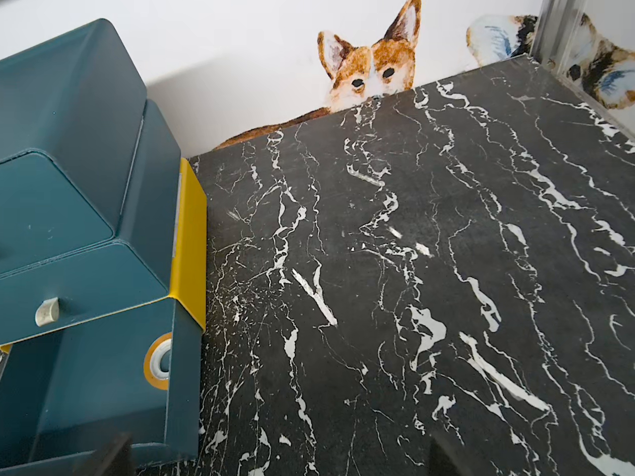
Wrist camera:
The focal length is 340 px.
distance left right from fingers to the bottom drawer at <80, 388>?
Answer: left by 21.7 centimetres
How far does the arm still need to advance before the fingertips are even with the bottom drawer at <80, 388>?
Answer: approx. 20.4 centimetres
